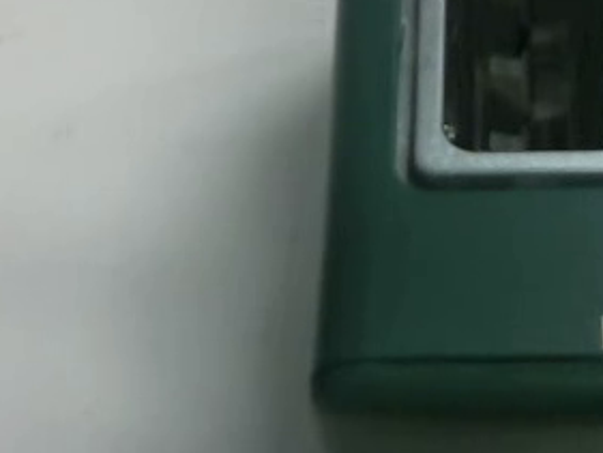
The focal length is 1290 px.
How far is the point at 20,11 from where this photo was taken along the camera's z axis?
0.48 meters

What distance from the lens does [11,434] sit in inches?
15.44

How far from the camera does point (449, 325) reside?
0.21 meters

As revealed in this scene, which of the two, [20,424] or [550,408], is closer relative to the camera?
[550,408]

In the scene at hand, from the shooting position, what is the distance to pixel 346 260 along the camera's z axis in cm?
22.5

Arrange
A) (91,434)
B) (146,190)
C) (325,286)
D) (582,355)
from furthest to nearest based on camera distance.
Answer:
1. (146,190)
2. (91,434)
3. (325,286)
4. (582,355)

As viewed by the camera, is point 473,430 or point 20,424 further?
point 20,424

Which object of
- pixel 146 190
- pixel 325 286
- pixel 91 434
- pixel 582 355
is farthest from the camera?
pixel 146 190

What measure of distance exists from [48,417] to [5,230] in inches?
2.76

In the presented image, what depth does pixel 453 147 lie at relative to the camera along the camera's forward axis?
233 millimetres

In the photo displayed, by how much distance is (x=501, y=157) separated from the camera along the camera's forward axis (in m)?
0.23

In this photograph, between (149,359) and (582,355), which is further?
(149,359)

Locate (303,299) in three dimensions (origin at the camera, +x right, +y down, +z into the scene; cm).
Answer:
(0.1, 2.3, 40.2)

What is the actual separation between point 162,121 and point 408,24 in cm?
20.6

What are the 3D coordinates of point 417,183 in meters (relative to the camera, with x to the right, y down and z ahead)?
(0.021, -0.008, 0.232)

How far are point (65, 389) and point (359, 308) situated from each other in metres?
0.20

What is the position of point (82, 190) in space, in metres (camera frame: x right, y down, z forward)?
(-0.071, -0.012, 0.436)

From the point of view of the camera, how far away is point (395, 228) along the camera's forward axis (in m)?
0.23

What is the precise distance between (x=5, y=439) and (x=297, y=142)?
0.434ft

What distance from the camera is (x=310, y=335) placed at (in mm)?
395

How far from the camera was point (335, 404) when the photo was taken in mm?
217

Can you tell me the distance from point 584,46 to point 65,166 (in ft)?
0.61

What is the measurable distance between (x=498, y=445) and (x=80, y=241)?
0.23 m
